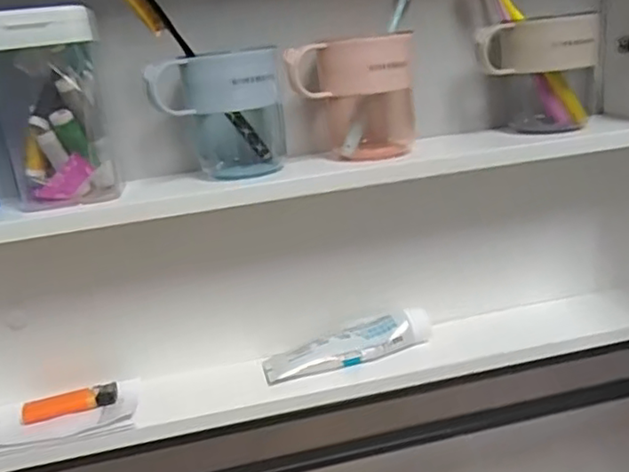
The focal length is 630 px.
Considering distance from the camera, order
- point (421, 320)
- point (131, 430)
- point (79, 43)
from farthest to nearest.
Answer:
point (421, 320), point (131, 430), point (79, 43)

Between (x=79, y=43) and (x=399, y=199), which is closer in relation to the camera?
(x=79, y=43)

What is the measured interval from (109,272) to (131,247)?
0.034m

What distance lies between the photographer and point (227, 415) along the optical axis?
57.1 centimetres

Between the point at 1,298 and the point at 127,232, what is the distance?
0.132 meters

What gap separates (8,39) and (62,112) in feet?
0.208

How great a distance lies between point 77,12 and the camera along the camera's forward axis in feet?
1.497

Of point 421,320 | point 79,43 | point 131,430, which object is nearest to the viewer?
point 79,43

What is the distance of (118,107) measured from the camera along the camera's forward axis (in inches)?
22.05

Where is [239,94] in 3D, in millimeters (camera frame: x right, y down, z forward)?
(-60, -114, 504)

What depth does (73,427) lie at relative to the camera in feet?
1.785

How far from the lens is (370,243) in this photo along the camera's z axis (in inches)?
25.83

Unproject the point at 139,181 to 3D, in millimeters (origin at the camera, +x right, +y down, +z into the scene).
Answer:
(-152, -47, 545)

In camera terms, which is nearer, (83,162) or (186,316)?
(83,162)

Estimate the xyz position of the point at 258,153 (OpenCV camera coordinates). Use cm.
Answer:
(-5.0, -7.4, 56.0)

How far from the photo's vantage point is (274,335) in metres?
0.674

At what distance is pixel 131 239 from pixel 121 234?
11 mm

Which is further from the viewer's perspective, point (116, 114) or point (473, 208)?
point (473, 208)

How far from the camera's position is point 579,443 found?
856 mm

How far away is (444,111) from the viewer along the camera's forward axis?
61.3cm

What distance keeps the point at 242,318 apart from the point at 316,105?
24.4 centimetres

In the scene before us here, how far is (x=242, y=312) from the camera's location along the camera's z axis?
677 mm

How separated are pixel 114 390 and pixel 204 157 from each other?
9.30 inches
